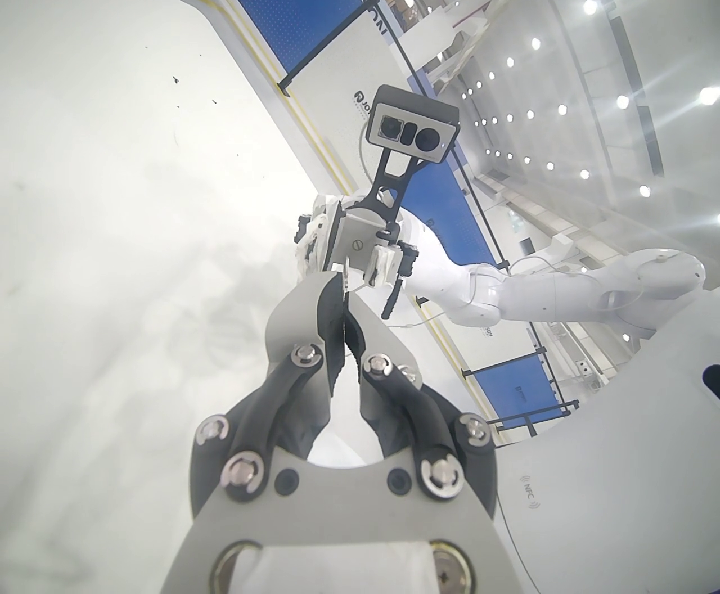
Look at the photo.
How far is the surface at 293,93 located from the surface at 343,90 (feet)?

Approx. 1.7 feet

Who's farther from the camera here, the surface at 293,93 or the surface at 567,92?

The surface at 567,92

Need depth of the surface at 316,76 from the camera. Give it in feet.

Approx. 8.0 feet

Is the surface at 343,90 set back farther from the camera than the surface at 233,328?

Yes

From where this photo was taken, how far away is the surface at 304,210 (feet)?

Approx. 1.9 feet

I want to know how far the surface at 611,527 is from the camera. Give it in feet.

Approx. 0.8 feet

